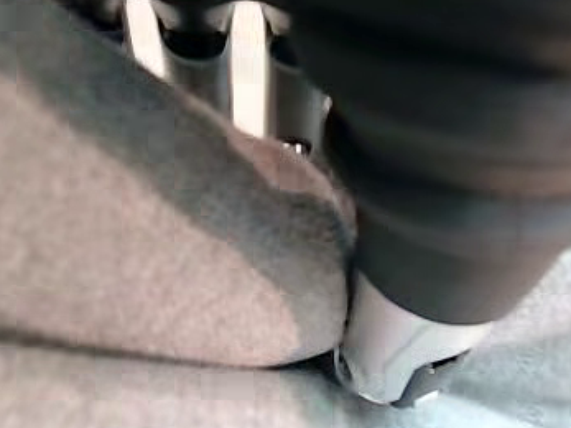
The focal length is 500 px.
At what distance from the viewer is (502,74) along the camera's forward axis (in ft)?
0.18

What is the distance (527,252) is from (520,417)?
46 mm

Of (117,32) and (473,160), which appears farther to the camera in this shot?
(117,32)

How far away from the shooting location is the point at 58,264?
0.220 feet

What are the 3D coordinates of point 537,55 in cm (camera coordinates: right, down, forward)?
(2.5, -1.6, 5.2)

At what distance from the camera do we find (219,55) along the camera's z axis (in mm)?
134

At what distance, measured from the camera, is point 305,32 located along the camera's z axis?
6.4 cm

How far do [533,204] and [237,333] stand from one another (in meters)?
0.04

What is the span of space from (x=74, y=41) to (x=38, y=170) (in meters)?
0.02

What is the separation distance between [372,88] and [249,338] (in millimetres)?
40

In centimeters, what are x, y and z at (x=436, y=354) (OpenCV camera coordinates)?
(2.3, 2.2, 7.4)

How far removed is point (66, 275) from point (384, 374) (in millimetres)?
50

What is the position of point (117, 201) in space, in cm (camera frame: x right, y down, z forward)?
(-2.4, -0.2, 7.2)

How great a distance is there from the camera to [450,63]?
0.06m

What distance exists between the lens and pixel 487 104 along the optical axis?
5.5cm

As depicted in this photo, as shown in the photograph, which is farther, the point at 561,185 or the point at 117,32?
the point at 117,32

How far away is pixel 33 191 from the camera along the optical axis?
0.07m

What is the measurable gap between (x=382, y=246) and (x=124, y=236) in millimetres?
37

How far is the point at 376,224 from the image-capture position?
0.236ft

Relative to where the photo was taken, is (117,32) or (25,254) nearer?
(25,254)

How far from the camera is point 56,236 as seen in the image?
67 mm
